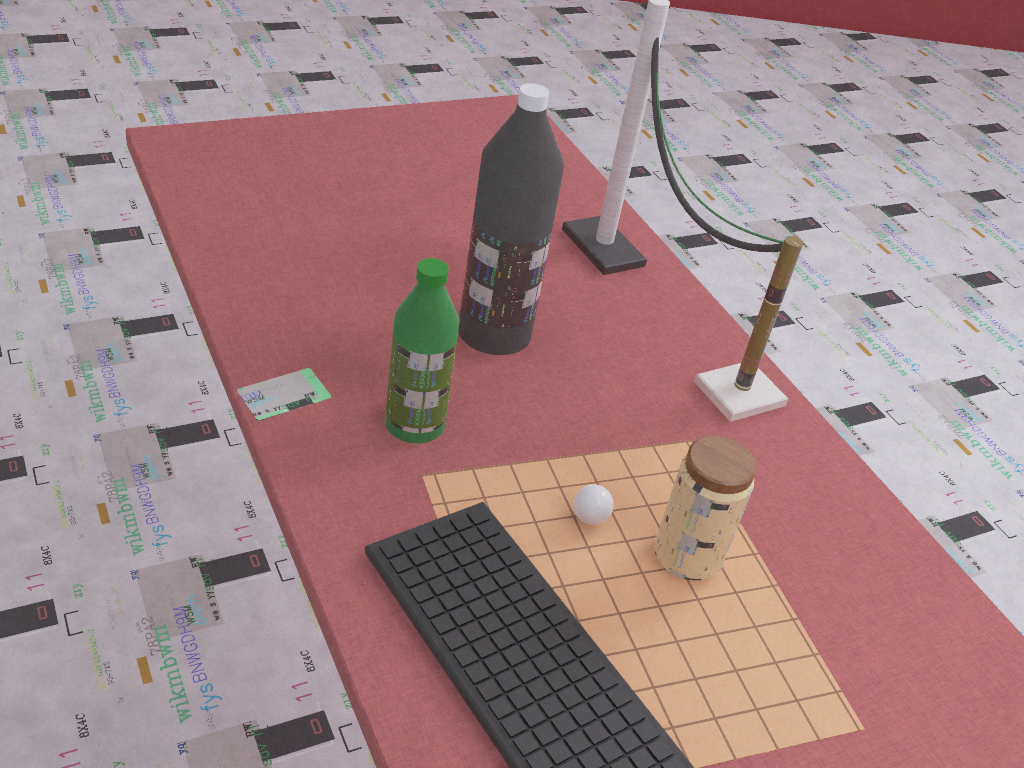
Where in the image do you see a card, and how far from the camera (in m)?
(283, 394), 1.218 m

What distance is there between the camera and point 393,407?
1.173m

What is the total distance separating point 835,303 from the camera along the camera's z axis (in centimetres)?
268.4

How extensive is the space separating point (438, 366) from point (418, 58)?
242.8 centimetres

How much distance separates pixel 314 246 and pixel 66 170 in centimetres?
149.0

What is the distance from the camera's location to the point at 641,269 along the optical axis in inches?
58.95

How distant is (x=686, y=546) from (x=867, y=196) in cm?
228.6

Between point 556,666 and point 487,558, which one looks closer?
point 556,666

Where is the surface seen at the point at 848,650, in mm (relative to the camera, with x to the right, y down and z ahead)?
(313, 248, 1063)

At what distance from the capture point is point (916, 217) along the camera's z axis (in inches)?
120.16

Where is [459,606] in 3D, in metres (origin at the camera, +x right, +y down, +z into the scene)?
(-0.047, 0.198, 1.019)

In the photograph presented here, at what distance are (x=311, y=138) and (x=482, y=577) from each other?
83.1cm

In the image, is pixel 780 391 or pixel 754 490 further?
pixel 780 391

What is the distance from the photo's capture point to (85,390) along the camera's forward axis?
211.5 cm

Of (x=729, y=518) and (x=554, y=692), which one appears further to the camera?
(x=729, y=518)

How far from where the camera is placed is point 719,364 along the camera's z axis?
1.366m

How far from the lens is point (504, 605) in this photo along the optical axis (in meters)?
1.024

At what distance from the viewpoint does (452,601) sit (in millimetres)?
1019
